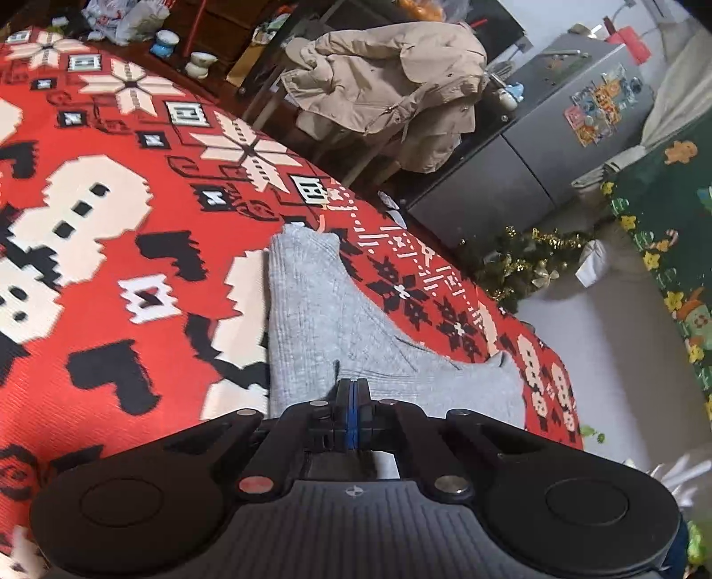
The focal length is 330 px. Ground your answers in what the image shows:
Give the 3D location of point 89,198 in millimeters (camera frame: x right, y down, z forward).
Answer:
(-148, -63, 130)

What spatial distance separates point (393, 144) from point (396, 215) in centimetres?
59.5

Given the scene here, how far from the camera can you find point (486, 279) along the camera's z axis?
1.402 metres

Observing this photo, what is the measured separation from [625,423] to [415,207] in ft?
4.239

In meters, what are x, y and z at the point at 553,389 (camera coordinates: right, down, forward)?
(0.314, 0.125, 0.449)

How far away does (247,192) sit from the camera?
0.712 ft

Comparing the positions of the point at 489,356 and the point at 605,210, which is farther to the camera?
the point at 605,210

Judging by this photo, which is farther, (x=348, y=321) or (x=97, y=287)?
(x=348, y=321)

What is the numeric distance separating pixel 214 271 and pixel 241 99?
1.358m

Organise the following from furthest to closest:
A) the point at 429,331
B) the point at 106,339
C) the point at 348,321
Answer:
1. the point at 429,331
2. the point at 348,321
3. the point at 106,339

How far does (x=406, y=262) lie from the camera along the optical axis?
0.319 m

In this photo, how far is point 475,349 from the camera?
1.072ft

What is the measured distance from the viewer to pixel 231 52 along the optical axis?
1.058m

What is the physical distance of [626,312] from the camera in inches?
37.34

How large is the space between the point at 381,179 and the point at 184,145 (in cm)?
139.5

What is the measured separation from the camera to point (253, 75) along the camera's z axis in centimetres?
105.8

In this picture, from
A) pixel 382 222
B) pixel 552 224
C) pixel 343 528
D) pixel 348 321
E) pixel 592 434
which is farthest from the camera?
pixel 552 224

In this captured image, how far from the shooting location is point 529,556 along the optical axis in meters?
0.036

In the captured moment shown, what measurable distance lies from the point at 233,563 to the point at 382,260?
272 mm

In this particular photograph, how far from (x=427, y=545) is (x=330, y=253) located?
0.181 m

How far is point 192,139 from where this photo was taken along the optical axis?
20.2 cm

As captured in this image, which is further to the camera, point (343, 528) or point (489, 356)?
point (489, 356)

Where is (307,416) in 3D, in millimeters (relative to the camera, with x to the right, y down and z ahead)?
(-16, 33, 101)
